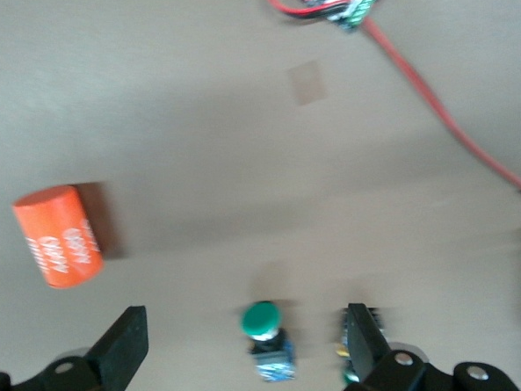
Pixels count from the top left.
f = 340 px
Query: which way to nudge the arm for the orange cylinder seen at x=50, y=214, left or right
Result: Left
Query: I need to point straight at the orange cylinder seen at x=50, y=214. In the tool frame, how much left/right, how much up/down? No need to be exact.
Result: 7 in to the left, 1 in up
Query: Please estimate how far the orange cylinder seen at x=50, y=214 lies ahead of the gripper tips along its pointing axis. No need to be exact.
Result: 5 in
